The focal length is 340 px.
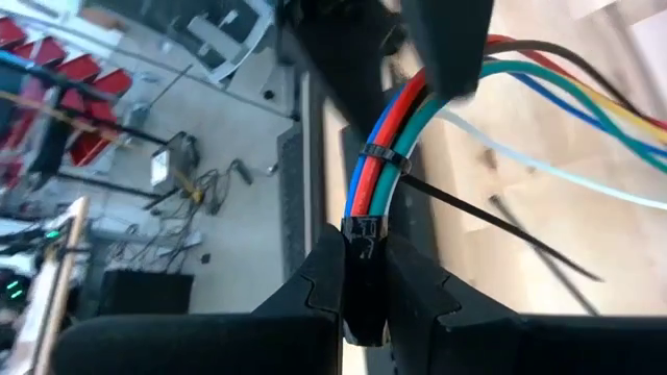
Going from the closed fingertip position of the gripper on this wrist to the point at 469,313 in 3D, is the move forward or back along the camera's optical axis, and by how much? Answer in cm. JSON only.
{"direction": "back", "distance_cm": 5.1}

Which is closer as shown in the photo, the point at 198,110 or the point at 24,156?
the point at 24,156

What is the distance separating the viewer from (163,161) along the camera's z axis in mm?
2849

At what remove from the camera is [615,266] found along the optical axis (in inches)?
10.12

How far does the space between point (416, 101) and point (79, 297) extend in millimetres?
2465

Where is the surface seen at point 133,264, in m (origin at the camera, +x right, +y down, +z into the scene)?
(-1.432, 0.517, 2.370)

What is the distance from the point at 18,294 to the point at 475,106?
287.2cm

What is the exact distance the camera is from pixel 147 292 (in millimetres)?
2147

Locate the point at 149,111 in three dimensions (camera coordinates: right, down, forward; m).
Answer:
(-2.140, -0.907, 3.842)

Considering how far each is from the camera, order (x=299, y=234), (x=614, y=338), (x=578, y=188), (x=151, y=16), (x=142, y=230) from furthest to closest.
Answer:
(x=142, y=230), (x=151, y=16), (x=299, y=234), (x=578, y=188), (x=614, y=338)

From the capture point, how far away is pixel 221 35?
157.0 cm

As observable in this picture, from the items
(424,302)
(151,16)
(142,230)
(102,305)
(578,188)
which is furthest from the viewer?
(142,230)

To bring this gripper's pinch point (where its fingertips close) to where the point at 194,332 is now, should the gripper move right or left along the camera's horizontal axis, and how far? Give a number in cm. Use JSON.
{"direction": "left", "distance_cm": 2.5}

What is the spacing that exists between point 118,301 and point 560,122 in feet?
7.89

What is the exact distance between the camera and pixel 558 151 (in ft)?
1.00

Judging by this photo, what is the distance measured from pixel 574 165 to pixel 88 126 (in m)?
3.16

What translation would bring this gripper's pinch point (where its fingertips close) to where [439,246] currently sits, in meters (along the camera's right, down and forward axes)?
(0.098, 0.039, 0.246)

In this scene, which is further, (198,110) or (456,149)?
(198,110)

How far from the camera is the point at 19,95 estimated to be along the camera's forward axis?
211.3 cm

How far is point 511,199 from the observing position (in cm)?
32.0

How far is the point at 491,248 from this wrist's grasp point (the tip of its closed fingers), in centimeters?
25.5

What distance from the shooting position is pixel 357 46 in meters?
0.15

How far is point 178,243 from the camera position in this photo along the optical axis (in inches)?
98.97

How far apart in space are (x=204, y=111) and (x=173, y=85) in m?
1.04

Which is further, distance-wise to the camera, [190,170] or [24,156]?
[190,170]

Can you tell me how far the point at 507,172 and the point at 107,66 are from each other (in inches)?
171.05

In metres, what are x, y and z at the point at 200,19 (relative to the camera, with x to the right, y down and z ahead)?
(-0.605, -0.767, 1.493)
